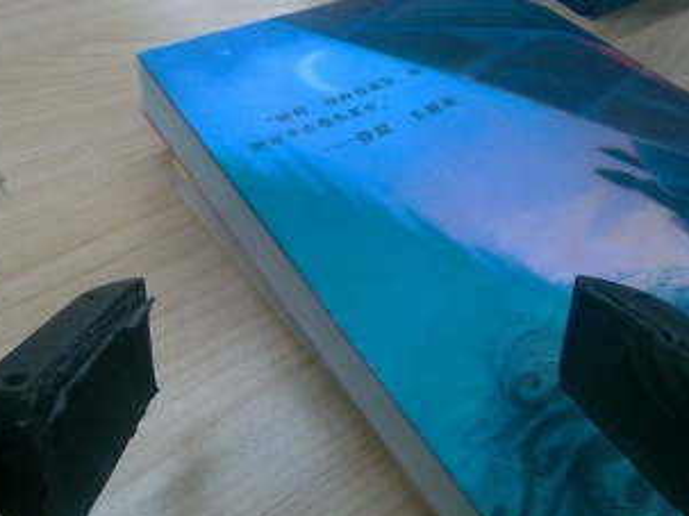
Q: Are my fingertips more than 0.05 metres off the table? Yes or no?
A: no
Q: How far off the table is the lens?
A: It's 0.136 metres up.
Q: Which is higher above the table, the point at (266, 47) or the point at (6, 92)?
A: It's the point at (266, 47).
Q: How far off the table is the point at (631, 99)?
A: It's 0.034 metres up.
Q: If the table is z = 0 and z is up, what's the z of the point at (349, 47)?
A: Its height is 0.035 metres.
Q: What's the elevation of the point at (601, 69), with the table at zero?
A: Its height is 0.035 metres.
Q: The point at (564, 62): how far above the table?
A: It's 0.034 metres up.
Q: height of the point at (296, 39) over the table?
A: Its height is 0.036 metres.
